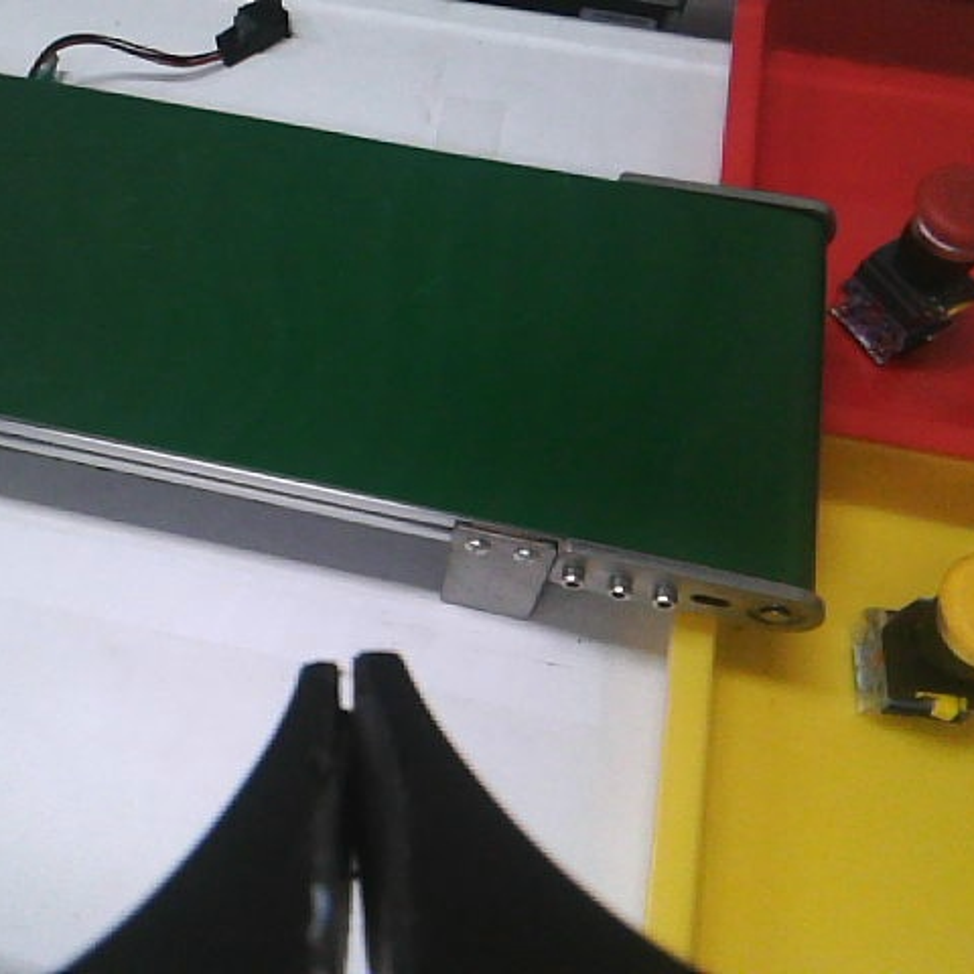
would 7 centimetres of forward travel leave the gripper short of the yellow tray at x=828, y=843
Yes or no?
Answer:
yes
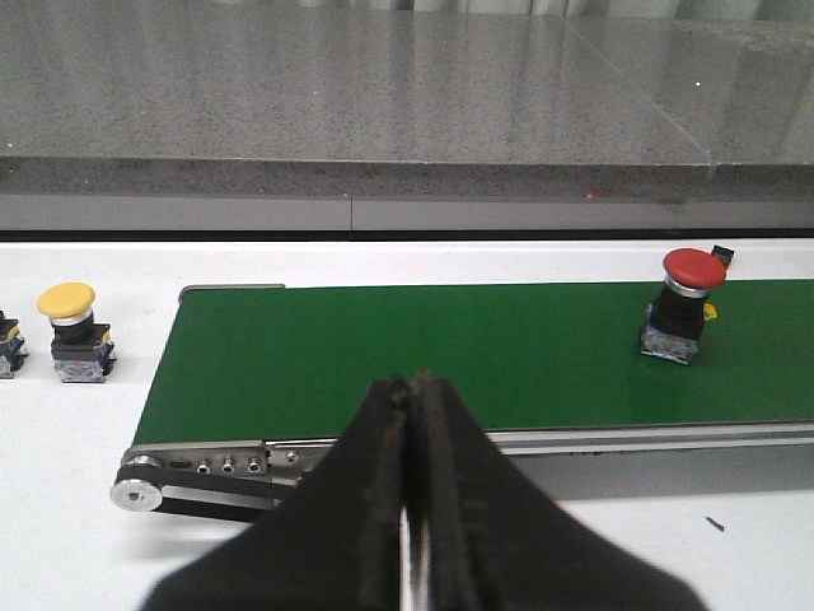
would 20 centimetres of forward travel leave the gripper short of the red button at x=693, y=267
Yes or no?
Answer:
yes
